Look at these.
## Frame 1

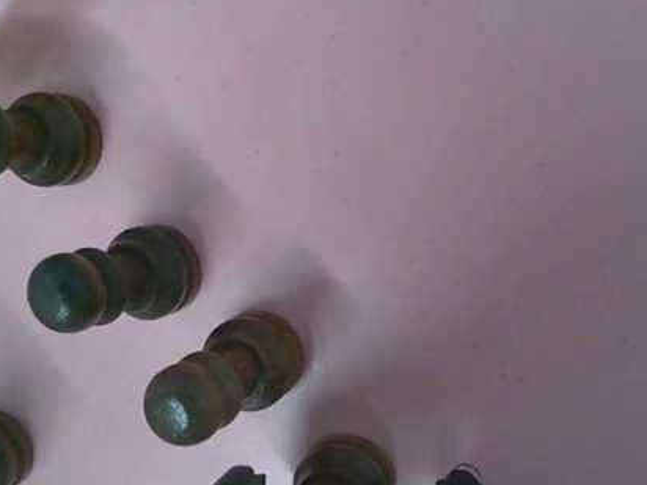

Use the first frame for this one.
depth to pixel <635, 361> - 3.3 in
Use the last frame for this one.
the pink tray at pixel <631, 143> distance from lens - 3.2 in
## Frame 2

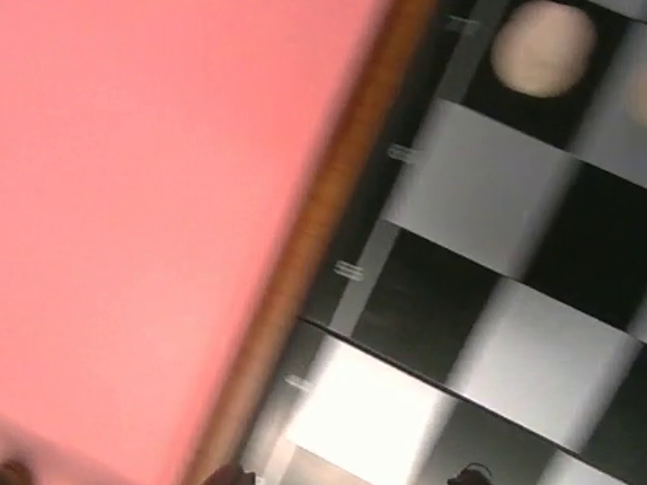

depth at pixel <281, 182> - 6.7 in
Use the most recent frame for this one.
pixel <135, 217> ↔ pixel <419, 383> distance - 3.7 in
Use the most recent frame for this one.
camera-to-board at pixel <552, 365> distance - 5.7 in
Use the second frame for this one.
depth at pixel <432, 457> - 6.0 in
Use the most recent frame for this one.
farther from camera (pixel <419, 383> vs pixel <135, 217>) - pixel <135, 217>
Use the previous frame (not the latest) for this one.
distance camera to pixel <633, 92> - 3.2 in
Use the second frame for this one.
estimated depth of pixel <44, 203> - 7.5 in
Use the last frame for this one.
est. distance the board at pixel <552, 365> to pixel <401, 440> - 1.7 in
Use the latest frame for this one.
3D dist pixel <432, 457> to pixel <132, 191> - 4.4 in
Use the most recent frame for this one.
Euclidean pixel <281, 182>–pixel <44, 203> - 3.0 in
